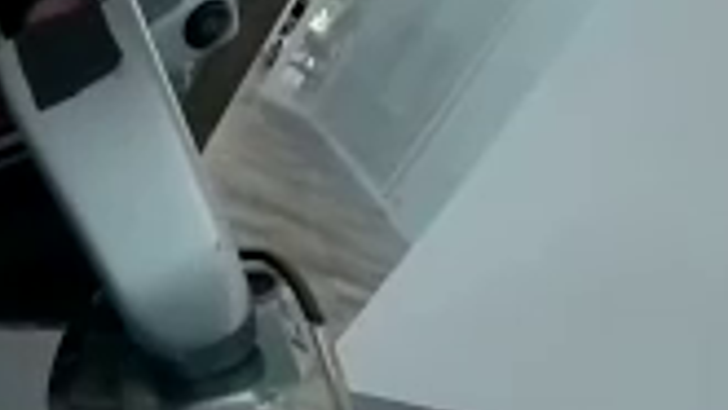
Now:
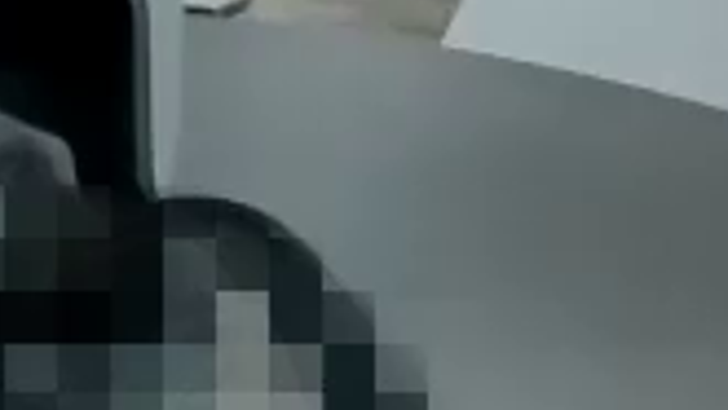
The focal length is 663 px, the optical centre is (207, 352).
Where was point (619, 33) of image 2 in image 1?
[502, 353]
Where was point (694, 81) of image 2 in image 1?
[556, 404]
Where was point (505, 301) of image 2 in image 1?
out of view
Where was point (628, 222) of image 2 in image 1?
out of view
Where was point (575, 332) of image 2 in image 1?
out of view
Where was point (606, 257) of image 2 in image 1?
out of view
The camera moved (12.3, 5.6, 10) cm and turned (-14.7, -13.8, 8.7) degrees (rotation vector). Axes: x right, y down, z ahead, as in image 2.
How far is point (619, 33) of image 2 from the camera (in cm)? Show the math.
Match in image 1: (502, 353)
Lens distortion: too large to triangulate
Depth by eye ~ 54.2 cm
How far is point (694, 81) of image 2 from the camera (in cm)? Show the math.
Match in image 1: (556, 404)
Lens distortion: too large to triangulate
Depth by eye ~ 47.5 cm
